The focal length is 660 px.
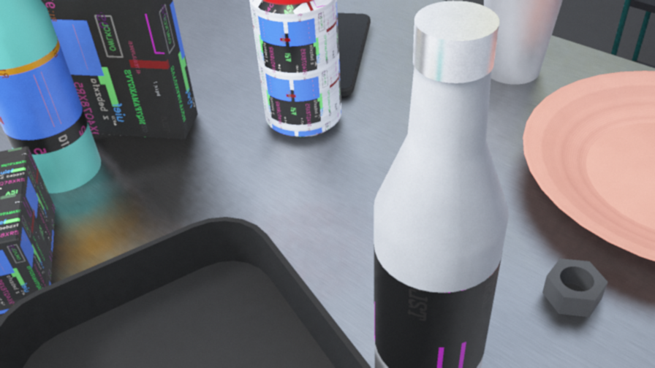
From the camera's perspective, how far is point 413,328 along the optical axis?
0.314 m

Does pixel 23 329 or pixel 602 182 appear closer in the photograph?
pixel 23 329

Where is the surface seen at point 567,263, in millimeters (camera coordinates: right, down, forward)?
(155, 52, 428)

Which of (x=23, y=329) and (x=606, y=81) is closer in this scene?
(x=23, y=329)

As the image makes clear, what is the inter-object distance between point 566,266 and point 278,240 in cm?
19.7

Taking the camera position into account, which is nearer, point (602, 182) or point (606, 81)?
point (602, 182)

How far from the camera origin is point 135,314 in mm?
433

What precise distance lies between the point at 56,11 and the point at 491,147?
0.361 meters

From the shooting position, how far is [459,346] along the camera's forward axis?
0.322 m

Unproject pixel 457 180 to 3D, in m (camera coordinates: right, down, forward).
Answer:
(0.052, -0.001, 0.264)

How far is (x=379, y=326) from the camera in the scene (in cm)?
34.1

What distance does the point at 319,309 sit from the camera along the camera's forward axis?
0.379 m

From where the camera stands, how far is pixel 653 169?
512mm

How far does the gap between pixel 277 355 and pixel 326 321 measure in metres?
0.050

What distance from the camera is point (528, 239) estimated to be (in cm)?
46.9

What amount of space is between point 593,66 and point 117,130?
445mm

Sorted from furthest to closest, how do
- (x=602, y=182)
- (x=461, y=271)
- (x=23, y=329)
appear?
(x=602, y=182), (x=23, y=329), (x=461, y=271)

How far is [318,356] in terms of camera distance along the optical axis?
40.2 centimetres

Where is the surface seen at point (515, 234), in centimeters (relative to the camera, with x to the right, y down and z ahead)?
(13.4, 3.6, 47.3)

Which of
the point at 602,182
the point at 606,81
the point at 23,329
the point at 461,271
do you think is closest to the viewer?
the point at 461,271

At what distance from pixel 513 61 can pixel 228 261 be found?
31.8cm

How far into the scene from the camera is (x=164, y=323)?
1.397 feet

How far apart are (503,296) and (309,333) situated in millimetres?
129
